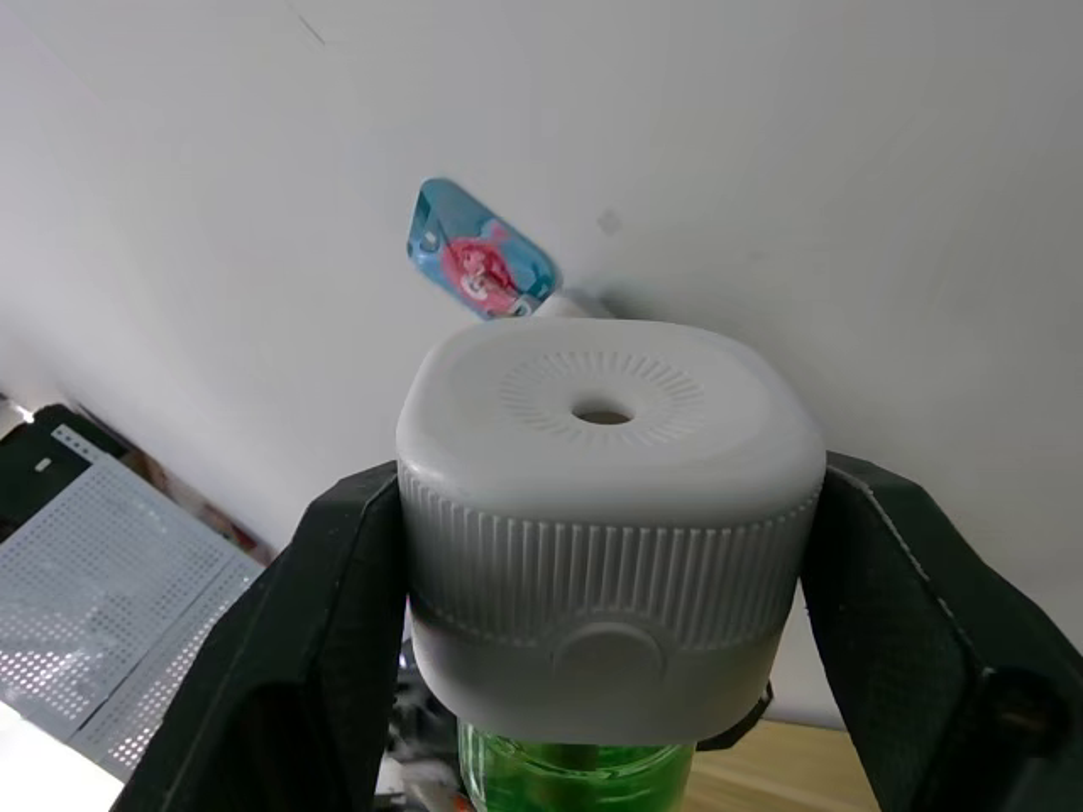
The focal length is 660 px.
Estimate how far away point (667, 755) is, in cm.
9.4
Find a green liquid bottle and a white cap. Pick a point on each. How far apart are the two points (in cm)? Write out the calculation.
Green liquid bottle: at (513, 777), depth ≈ 9.9 cm
White cap: at (611, 477), depth ≈ 7.2 cm
Gap across the image ≈ 5.0 cm
Depth gap = 9.9 − 7.2 = 2.7 cm
Straight-line distance = √(gap across the image² + depth gap²) = √(5.0² + 2.7²) = 5.7 cm
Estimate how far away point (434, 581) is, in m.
0.081
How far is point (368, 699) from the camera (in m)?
0.072
